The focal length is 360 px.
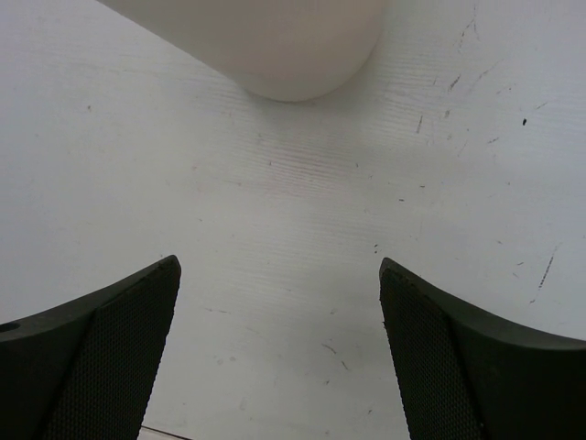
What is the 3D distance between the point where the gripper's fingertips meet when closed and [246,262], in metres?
0.22

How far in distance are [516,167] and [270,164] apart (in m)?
0.22

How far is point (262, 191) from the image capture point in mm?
351

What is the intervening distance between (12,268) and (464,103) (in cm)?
50.8

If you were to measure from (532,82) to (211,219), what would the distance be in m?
0.32

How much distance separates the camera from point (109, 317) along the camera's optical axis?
92 millimetres

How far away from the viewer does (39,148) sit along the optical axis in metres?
0.38

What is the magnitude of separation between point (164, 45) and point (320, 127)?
0.17 metres

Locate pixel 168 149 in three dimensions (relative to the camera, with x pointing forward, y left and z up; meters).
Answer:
(0.361, 0.126, 0.076)

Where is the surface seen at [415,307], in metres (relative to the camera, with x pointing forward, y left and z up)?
(0.105, -0.036, -0.024)

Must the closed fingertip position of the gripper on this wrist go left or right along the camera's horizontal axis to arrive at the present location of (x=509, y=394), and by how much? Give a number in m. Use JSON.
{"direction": "right", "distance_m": 0.043}

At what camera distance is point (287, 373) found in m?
0.37

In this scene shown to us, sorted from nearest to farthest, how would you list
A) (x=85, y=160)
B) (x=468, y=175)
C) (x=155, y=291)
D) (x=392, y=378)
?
(x=155, y=291) → (x=468, y=175) → (x=392, y=378) → (x=85, y=160)

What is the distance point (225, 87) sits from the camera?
1.125ft

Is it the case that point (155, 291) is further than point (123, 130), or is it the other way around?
point (123, 130)

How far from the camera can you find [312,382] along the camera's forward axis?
0.37 meters

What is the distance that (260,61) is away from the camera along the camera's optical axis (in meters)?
0.21

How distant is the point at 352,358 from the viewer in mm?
357

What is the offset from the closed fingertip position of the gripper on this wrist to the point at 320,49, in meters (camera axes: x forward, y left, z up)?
(0.064, -0.023, 0.121)

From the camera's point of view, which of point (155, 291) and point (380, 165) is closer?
point (155, 291)

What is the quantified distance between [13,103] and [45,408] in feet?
1.43

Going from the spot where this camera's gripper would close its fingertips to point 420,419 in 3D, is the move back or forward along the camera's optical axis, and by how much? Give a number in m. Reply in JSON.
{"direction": "back", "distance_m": 0.049}

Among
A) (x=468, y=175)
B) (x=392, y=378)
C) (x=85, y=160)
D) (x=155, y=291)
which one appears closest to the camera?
(x=155, y=291)

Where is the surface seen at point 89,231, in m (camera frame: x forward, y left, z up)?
(0.387, 0.222, -0.007)

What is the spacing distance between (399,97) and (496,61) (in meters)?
0.09

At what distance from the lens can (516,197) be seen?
1.032 ft
